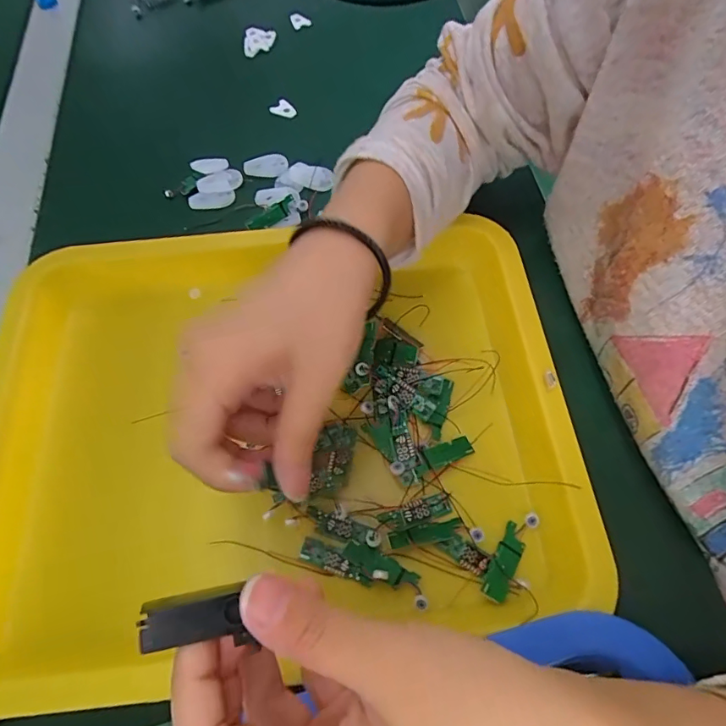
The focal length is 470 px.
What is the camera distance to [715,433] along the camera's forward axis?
229mm

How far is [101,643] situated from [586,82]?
1.172 ft

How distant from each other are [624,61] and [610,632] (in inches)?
9.90

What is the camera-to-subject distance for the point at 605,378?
0.956 ft

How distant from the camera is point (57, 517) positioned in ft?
0.94

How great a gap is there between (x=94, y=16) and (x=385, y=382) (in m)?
0.52

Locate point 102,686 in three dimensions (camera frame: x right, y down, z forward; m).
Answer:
(-0.116, 0.144, 0.211)

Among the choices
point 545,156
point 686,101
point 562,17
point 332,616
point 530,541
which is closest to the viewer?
point 332,616

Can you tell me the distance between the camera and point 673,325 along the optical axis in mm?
223

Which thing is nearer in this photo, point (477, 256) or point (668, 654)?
point (668, 654)

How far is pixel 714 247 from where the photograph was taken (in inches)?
7.92

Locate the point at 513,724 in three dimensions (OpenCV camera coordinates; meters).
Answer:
(0.042, 0.100, 0.132)

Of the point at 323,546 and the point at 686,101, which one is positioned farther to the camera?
the point at 323,546

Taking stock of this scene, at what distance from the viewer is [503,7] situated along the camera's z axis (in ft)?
0.84

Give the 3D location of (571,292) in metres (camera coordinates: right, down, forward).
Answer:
(0.139, -0.047, 0.317)

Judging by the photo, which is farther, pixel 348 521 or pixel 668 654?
pixel 348 521

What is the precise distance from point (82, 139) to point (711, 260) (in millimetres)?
561

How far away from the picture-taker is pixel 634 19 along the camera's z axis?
19.3cm

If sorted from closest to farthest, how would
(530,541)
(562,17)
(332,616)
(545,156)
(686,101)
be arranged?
(332,616), (686,101), (562,17), (530,541), (545,156)

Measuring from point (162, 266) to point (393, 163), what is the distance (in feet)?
0.58

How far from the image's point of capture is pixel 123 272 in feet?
1.05

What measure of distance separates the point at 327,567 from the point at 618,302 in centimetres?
21.0

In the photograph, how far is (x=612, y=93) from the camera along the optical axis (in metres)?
0.22
